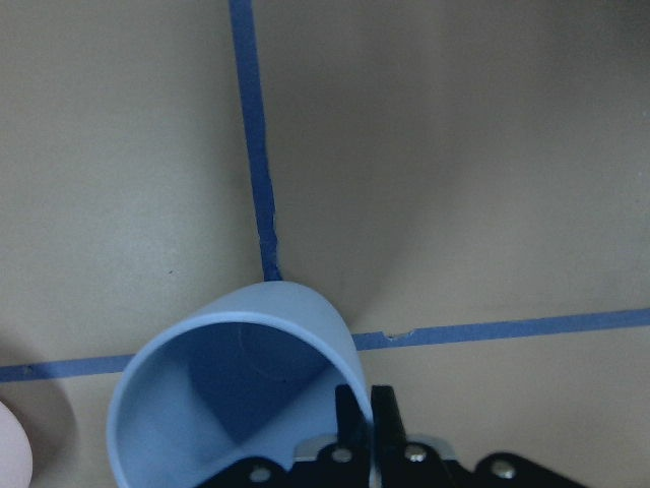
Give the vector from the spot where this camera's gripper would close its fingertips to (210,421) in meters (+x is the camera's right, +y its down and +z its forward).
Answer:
(-0.061, 0.016, 0.035)

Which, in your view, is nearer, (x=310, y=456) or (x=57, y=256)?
(x=310, y=456)

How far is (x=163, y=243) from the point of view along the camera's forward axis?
0.23 meters

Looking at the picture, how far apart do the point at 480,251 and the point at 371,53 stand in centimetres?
10.8

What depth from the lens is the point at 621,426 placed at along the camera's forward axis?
0.851ft

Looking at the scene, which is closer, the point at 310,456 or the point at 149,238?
the point at 310,456

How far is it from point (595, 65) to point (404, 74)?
0.09 m

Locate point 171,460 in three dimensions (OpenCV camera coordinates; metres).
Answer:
(-0.057, 0.078, 0.169)

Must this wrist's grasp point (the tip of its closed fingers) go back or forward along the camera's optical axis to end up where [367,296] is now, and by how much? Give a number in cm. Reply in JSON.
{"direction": "forward", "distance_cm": 7.9}

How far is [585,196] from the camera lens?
0.739 feet

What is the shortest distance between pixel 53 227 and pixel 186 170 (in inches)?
2.88

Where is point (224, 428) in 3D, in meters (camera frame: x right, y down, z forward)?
(-0.044, 0.078, 0.199)

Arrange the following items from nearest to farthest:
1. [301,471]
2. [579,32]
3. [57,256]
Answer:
[301,471] < [579,32] < [57,256]

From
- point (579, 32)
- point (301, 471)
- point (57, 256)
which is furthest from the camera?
point (57, 256)

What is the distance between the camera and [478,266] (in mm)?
235

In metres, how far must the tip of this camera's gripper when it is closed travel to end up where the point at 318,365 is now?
0.09

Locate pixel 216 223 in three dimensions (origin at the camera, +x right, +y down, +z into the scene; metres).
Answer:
(-0.055, -0.010, 0.229)

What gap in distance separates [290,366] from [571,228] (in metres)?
0.16

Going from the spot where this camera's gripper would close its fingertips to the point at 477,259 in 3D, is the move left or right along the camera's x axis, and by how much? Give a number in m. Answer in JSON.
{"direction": "right", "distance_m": 0.062}

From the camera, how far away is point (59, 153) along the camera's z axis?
22.1 cm

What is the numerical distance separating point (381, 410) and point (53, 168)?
187mm

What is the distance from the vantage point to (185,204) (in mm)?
227

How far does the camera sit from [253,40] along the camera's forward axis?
207 mm

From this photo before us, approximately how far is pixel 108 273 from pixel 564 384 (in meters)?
0.25

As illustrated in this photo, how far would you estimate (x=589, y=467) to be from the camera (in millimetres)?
266

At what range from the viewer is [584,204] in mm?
226
